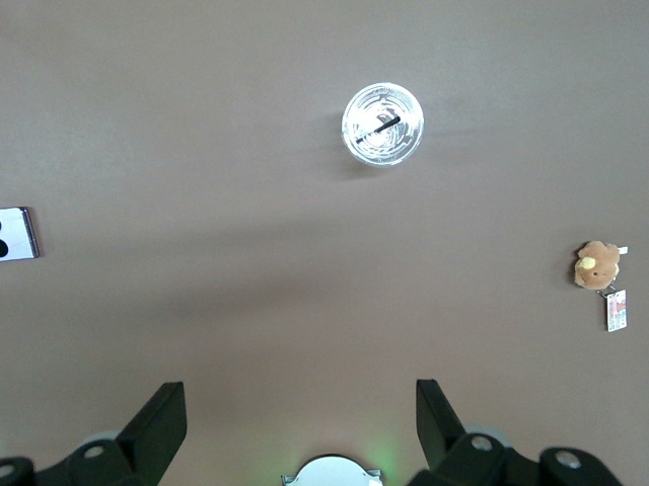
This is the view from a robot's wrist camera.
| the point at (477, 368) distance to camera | 686 mm |
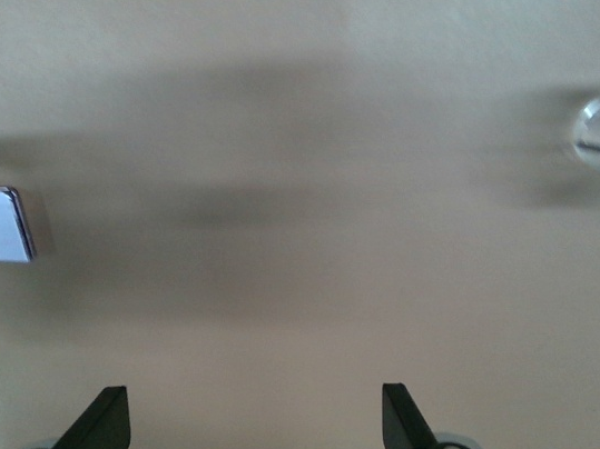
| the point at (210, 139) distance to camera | 406 mm |
